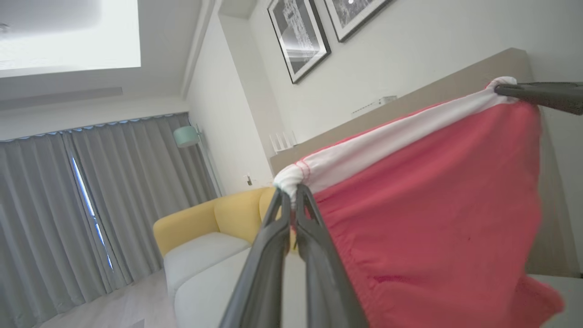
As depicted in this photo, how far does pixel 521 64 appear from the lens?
0.66 m

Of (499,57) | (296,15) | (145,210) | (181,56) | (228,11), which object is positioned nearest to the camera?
(499,57)

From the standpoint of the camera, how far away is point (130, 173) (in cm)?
287.7

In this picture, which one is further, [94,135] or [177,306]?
[94,135]

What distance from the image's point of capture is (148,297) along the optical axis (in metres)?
2.04

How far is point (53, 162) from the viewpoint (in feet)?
8.10

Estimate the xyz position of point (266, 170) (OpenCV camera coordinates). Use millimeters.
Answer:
(-207, -31, 1867)

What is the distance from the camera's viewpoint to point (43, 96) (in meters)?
2.31

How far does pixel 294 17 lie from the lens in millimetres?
1443

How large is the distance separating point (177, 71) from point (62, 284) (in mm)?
2797

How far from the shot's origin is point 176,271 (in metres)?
1.44

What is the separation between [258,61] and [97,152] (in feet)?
7.87

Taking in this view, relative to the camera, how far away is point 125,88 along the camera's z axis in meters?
2.70

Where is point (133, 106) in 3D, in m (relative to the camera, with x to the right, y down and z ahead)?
(-2.151, -0.922, 2.981)

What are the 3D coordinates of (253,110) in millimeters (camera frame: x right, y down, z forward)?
(-304, -512, 1811)

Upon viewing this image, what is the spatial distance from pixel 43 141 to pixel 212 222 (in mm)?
2213

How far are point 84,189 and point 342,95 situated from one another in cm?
313.9

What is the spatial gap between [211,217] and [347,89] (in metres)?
1.93

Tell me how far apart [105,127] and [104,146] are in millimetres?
257

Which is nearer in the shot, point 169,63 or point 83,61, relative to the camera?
point 83,61

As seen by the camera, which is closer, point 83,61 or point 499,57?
point 499,57

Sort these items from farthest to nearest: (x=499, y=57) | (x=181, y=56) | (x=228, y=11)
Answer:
1. (x=181, y=56)
2. (x=228, y=11)
3. (x=499, y=57)

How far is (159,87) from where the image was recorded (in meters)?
2.93
